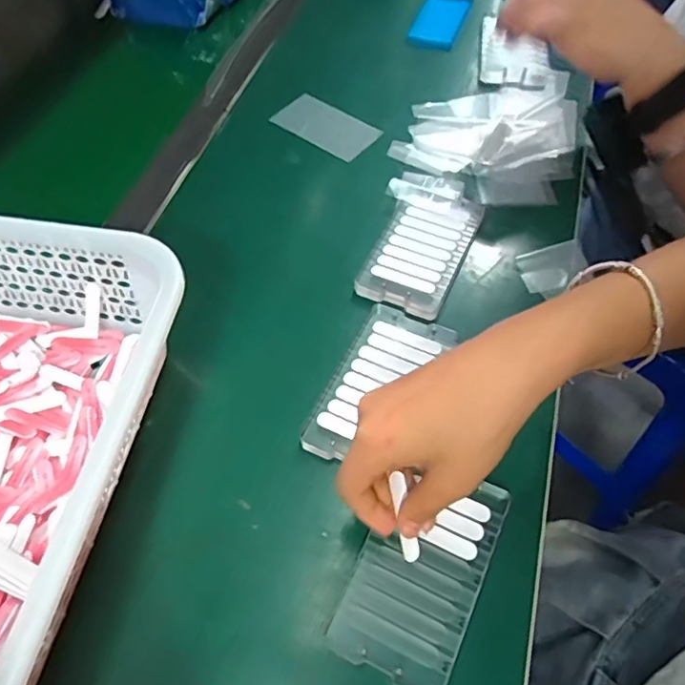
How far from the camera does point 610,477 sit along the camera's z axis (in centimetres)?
91.9

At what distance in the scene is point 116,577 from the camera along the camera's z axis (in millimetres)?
328

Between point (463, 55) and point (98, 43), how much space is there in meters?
0.438

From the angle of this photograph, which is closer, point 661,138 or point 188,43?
point 661,138

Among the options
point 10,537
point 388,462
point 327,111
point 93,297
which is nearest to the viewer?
point 388,462

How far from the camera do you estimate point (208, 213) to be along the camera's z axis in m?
0.505

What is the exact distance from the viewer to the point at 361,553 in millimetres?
322

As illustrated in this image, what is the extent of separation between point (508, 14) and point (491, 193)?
5.35 inches

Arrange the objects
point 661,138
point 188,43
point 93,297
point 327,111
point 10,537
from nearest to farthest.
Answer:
point 10,537 → point 93,297 → point 661,138 → point 327,111 → point 188,43

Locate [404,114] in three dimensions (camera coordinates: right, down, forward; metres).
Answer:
(0.060, -0.222, 0.553)

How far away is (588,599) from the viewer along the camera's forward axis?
45.3 cm

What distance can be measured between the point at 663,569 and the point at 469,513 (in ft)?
0.789

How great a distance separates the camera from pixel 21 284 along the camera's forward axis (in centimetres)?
40.4

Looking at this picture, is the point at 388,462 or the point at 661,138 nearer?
the point at 388,462

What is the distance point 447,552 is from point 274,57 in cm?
54.0

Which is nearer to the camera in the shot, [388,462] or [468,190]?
[388,462]

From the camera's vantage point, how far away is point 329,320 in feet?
1.438

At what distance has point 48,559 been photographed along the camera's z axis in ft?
0.851

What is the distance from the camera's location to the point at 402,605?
0.997ft

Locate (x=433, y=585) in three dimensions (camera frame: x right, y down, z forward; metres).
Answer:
(0.051, 0.136, 0.309)

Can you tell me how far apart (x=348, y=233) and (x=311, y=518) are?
0.242 metres

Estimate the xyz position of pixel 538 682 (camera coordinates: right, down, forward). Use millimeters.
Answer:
(159, 275, 446)

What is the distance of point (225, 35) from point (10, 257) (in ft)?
1.480
